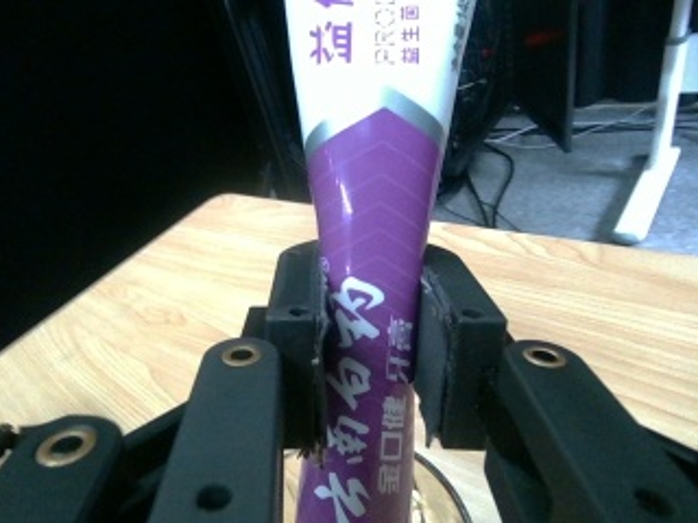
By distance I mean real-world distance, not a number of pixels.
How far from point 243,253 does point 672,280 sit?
35.5cm

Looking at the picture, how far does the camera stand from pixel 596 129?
5.620 ft

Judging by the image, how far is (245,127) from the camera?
150.8cm

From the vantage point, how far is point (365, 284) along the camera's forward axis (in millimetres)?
86

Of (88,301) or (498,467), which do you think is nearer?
(498,467)

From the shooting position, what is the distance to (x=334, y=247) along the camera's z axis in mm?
85

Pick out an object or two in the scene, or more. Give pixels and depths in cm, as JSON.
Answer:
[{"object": "purple-and-white toothpaste tube", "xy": [378, 205], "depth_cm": 8.1}]

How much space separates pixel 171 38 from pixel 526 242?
1175 millimetres

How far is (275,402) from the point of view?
0.204 ft

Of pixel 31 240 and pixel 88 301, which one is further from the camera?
pixel 31 240

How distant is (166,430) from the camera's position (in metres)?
0.07

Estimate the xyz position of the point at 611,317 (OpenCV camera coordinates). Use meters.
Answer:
(0.165, 0.035, 0.310)

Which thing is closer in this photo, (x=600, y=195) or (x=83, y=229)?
(x=83, y=229)

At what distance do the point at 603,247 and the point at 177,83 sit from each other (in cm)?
120.1

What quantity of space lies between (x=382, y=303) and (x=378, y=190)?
0.02m

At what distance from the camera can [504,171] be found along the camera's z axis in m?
1.63

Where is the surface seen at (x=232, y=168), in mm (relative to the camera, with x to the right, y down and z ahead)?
(-372, -295, 1485)

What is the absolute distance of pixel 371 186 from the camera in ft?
0.26
